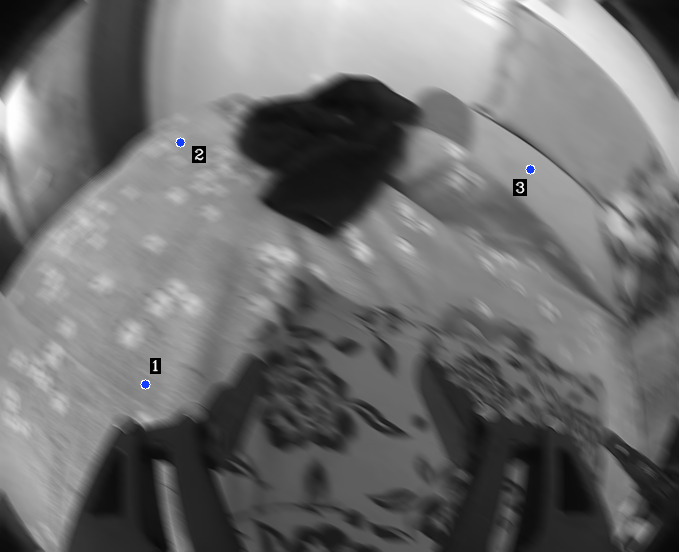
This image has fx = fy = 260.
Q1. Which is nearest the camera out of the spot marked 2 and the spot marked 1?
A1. the spot marked 1

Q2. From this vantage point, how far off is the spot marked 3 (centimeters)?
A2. 35.6 centimetres

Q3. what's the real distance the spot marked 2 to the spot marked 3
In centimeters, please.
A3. 66.2 centimetres

